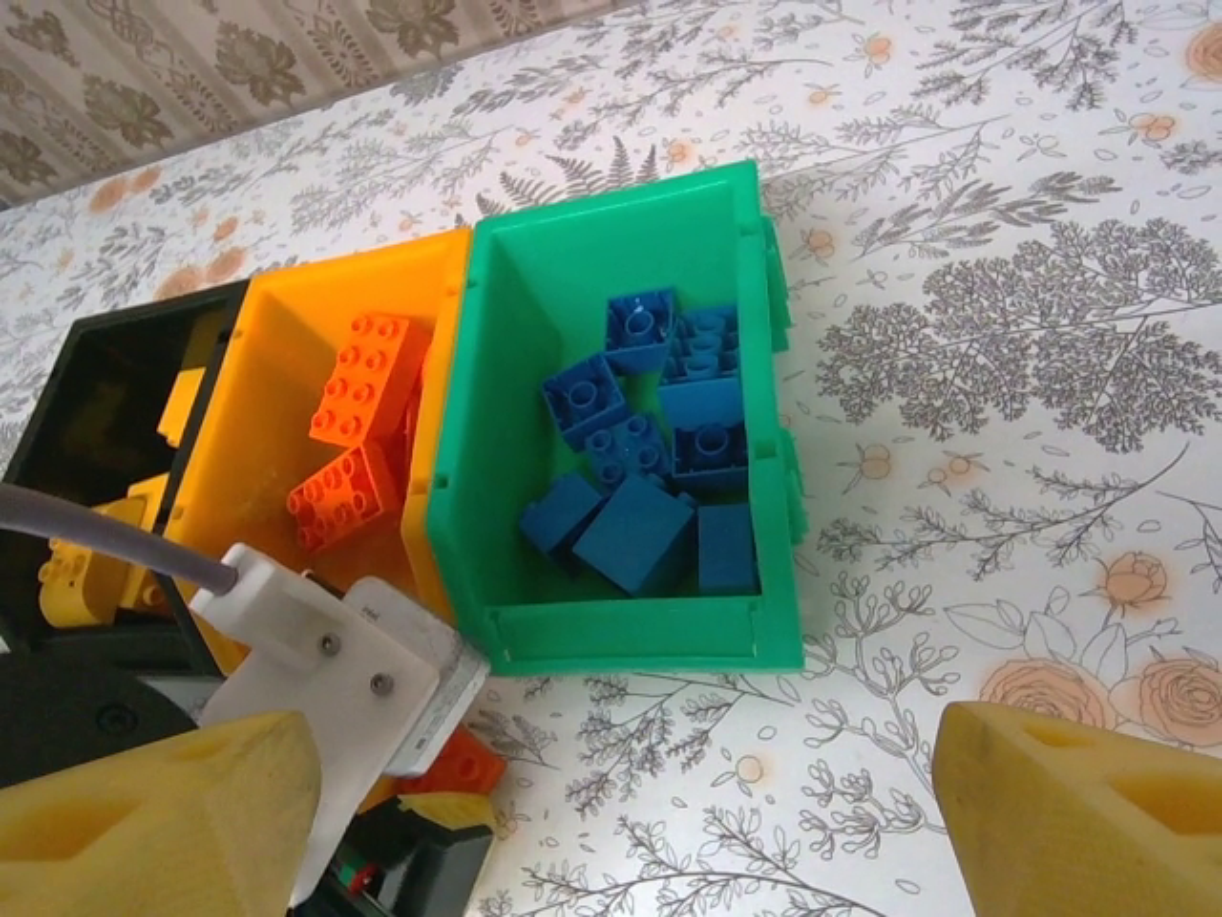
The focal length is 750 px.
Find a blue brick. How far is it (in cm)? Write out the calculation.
Location: (638, 539)
Edges: (614, 581), (675, 498)
Apparent size = √((675 - 614)² + (581 - 498)²) = 103 px
Actual size ≈ 3.8 cm
Depth = focal length × actual size / apparent size = 750 × 3.8 / 103 = 27.7 cm
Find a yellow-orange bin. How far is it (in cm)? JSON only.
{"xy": [252, 453], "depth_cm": 33.0}
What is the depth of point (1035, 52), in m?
0.36
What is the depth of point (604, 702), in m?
0.29
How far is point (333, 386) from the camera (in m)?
0.34
